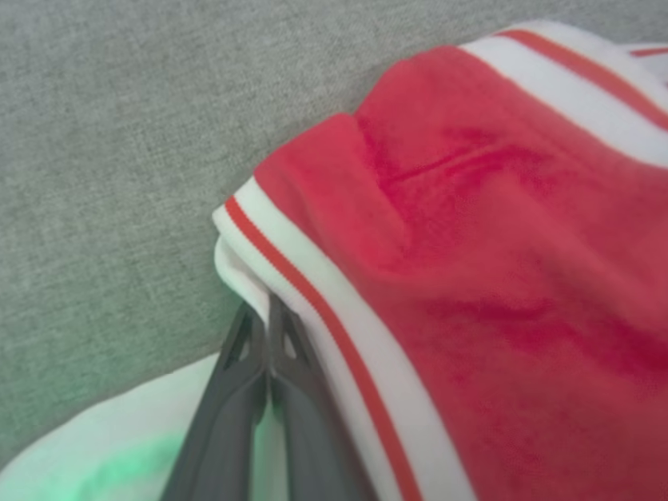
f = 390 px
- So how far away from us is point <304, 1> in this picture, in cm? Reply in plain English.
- Estimated at 11.5 centimetres.
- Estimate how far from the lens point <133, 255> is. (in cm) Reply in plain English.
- The depth is 9.9 centimetres.
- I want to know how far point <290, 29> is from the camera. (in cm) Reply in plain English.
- About 11.5 centimetres from the camera.
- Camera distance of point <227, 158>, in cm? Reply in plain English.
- That's 10.7 centimetres.
